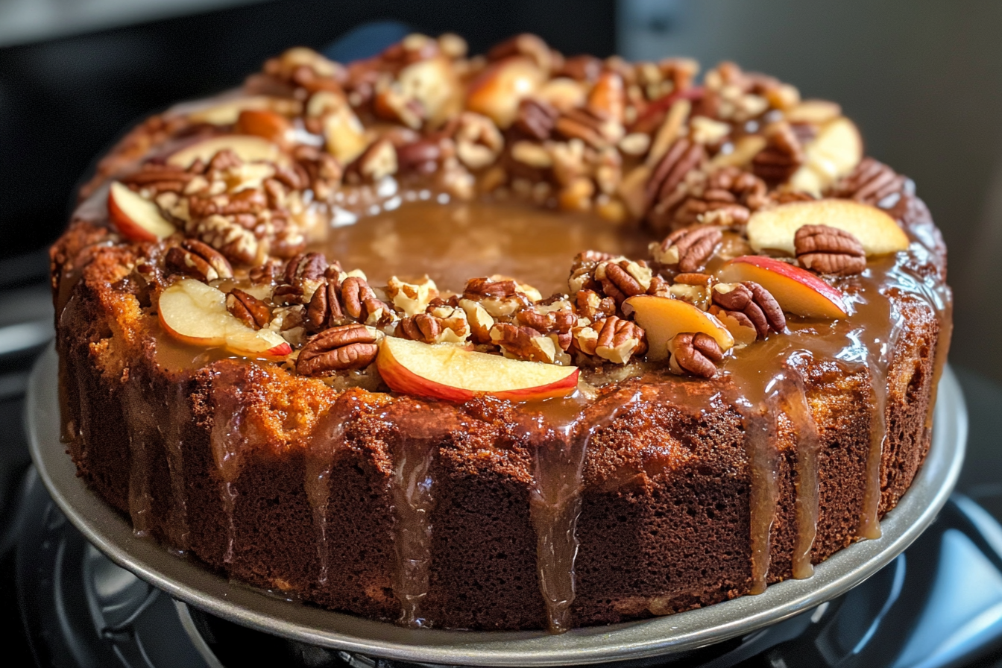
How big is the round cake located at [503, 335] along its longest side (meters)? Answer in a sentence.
Lengthwise, the round cake located at [503, 335] comes in at around 0.233 metres.
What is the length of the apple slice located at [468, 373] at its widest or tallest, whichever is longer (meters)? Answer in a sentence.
Along its longest axis, the apple slice located at [468, 373] measures 0.050 metres.
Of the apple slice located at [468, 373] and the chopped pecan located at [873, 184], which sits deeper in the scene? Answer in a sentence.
Of the pair the apple slice located at [468, 373] and the chopped pecan located at [873, 184], the one farther out is the chopped pecan.
